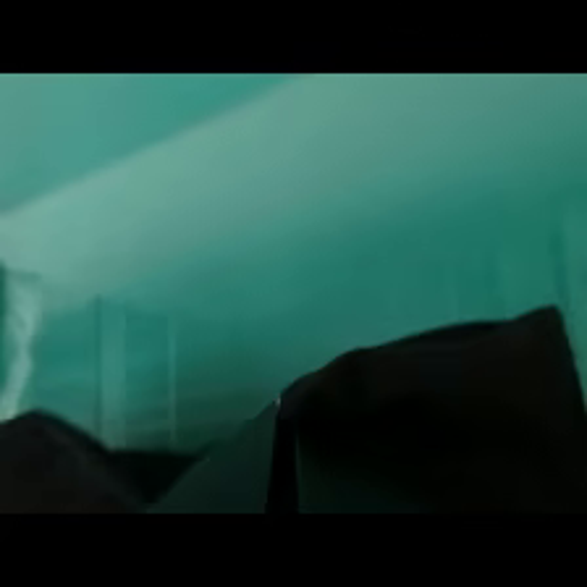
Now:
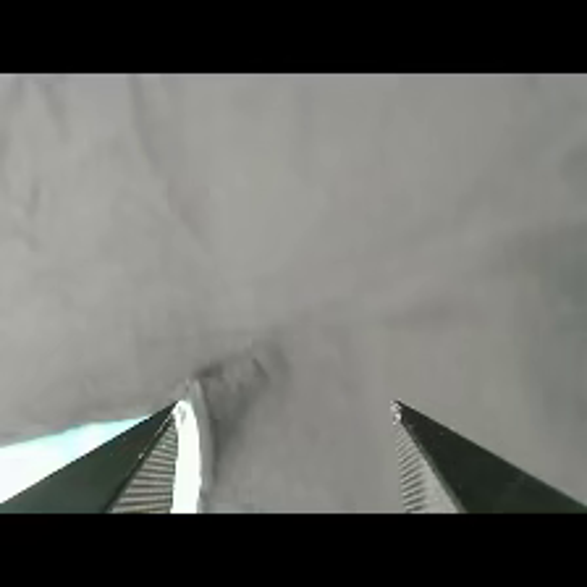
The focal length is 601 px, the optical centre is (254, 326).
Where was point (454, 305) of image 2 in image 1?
out of view
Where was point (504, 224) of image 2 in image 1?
out of view
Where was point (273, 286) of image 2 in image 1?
out of view
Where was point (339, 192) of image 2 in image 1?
out of view
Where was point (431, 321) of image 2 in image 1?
out of view
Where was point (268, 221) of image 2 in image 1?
out of view
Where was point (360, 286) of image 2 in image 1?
out of view
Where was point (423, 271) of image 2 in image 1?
out of view
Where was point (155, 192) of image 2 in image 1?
out of view
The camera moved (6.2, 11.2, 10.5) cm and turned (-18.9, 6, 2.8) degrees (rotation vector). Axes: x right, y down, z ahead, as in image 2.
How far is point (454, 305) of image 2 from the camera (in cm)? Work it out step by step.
Match in image 1: out of view, so can't triangulate
Depth: about 27.6 cm
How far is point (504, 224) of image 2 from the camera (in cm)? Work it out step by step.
Match in image 1: out of view, so can't triangulate
Depth: about 26.2 cm
